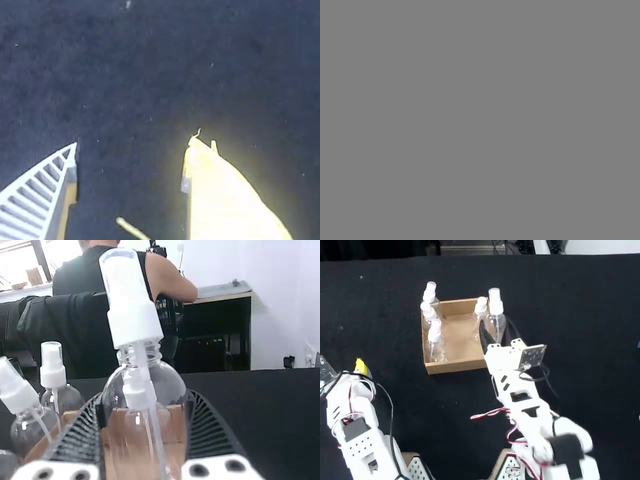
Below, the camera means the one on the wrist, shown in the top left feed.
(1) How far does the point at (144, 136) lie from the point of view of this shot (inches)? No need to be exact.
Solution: 10
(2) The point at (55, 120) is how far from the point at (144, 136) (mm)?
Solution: 61
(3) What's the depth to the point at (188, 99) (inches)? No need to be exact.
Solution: 11
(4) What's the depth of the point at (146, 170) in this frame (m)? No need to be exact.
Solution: 0.23
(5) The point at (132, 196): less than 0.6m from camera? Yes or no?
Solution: yes
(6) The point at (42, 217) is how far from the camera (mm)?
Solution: 96
